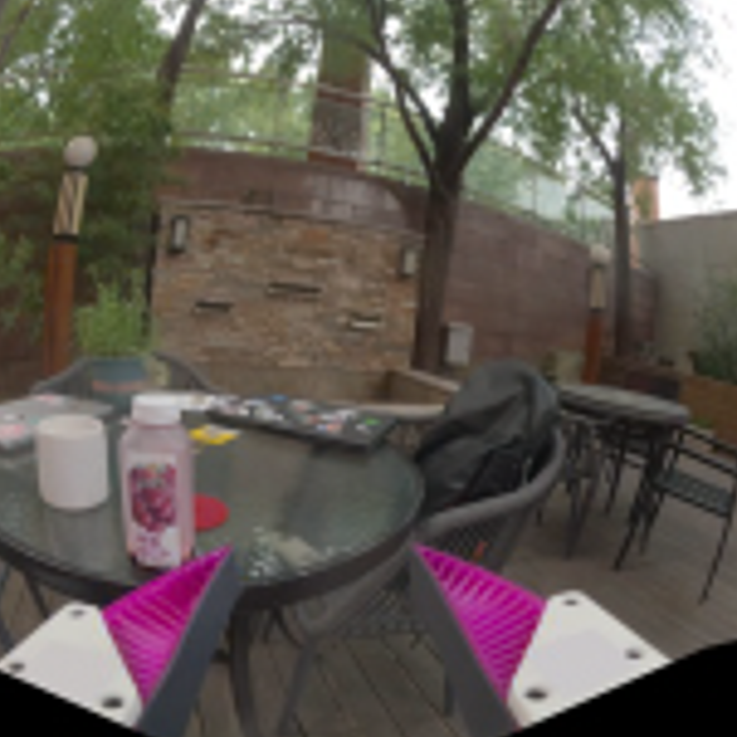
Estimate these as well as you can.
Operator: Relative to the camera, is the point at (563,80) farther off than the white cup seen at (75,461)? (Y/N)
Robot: Y
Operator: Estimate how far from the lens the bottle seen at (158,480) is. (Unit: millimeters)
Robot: approx. 308 millimeters
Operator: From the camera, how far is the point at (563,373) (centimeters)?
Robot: approx. 520 centimeters
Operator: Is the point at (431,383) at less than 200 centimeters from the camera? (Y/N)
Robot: N
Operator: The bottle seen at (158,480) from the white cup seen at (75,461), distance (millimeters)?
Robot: approx. 156 millimeters
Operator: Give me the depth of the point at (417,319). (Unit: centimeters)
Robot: approx. 418 centimeters
